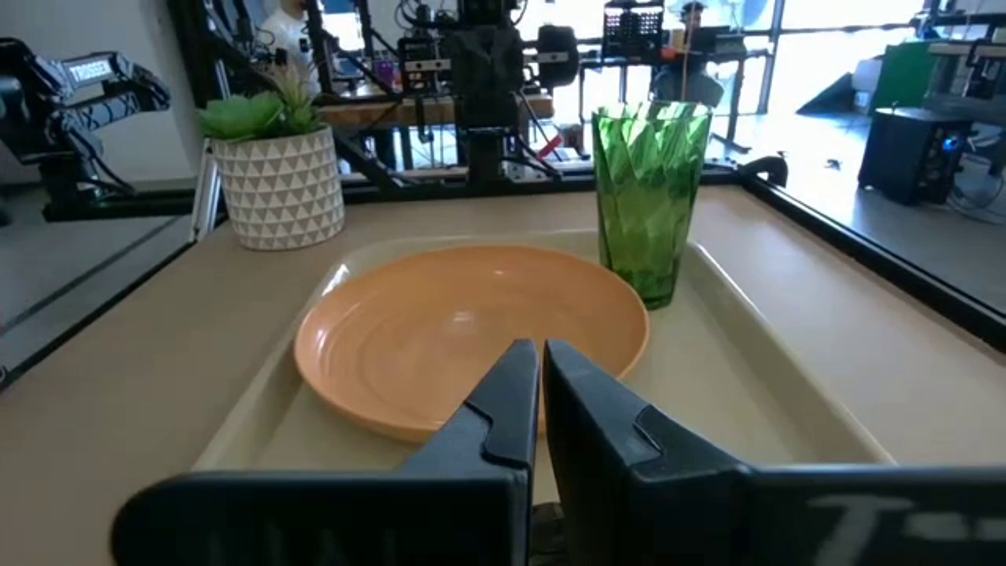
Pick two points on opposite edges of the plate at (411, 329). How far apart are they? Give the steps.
Physical size ≈ 24.1 cm
Edges: (307, 383), (624, 283)
Apparent size = √((624 - 307)² + (383 - 283)²) = 332 px
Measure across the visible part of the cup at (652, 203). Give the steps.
Physical size ≈ 16.7 cm
Edges: (652, 102), (652, 308)
Apparent size = 308 - 102 = 206 px
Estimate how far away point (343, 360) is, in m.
0.364
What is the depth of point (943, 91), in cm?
347.6
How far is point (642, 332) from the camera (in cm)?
34.4
